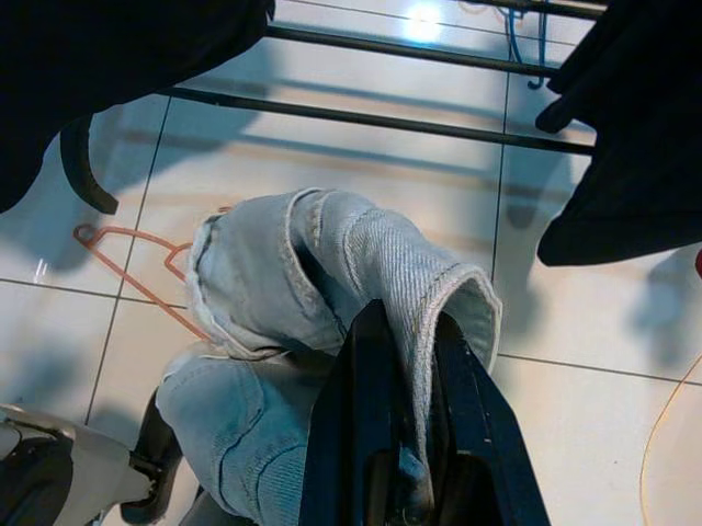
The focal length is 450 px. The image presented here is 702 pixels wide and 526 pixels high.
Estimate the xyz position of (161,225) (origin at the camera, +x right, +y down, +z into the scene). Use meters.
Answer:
(-0.315, -0.056, 0.716)

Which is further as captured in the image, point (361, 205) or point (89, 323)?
point (89, 323)

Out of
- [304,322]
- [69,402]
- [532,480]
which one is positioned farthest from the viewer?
[69,402]

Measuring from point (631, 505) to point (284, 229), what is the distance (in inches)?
32.65

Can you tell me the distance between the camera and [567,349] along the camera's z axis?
72.9 cm

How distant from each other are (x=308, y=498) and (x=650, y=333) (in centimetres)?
85.3

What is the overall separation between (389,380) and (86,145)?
656 millimetres

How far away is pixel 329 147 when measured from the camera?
2.487 feet

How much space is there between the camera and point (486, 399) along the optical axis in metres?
0.071

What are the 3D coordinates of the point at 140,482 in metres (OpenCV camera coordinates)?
(-0.262, 0.276, 0.535)

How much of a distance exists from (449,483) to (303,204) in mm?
88

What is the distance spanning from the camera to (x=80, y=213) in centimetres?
71.6

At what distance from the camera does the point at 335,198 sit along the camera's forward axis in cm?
12.5

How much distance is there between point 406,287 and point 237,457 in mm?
81

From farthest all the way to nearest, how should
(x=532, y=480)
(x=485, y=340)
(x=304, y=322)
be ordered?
(x=304, y=322)
(x=485, y=340)
(x=532, y=480)

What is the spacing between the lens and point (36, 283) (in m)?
0.691

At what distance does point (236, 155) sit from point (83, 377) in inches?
16.75

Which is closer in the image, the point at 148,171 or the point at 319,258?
the point at 319,258

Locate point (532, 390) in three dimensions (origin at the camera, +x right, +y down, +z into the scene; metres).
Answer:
(0.296, 0.216, 0.718)

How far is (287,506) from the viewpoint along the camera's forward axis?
3.98 inches

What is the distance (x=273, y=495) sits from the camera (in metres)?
0.106

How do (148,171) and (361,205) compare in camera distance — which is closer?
(361,205)

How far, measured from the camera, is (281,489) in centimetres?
10.5
